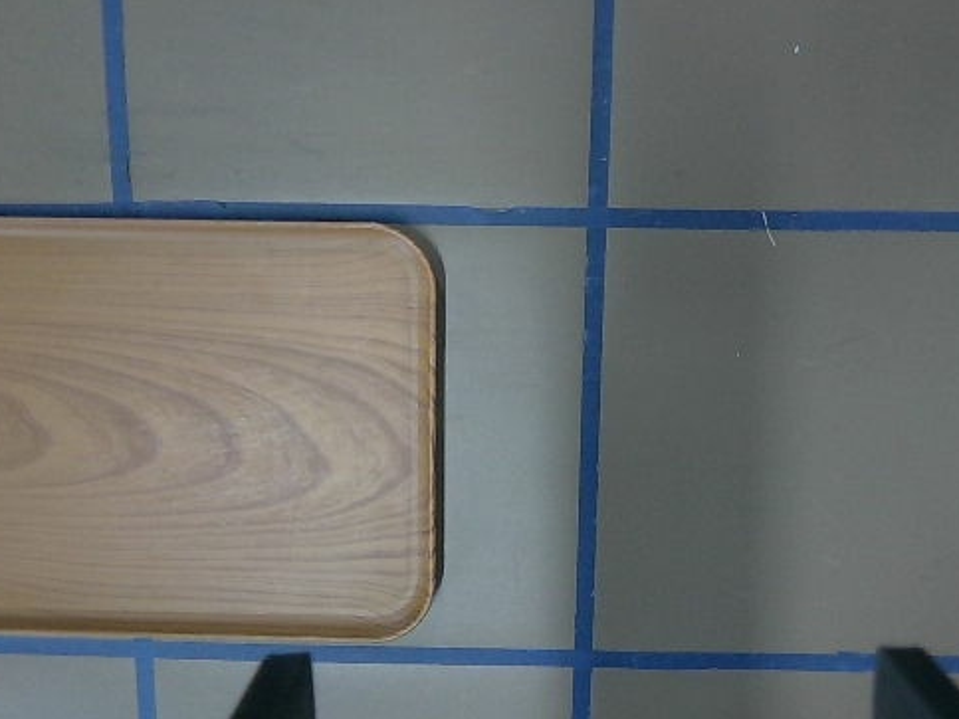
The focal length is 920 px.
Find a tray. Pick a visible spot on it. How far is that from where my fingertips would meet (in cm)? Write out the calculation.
Where the fingertips would meet: pixel (587, 672), depth ≈ 16.0 cm
Tray: pixel (157, 428), depth ≈ 48.2 cm
Ahead = object depth - fingertip depth = 48.2 - 16.0 = 32.2 cm
Right of the fingertips ≈ -20.3 cm
Down from the fingertips ≈ -1.1 cm
Straight-line distance = √(ahead² + right² + down²) = √(32.2² + (-20.3)² + (-1.1)²) = 38.1 cm
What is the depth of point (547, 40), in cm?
45.4
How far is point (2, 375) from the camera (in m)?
0.479
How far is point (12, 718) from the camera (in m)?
0.511
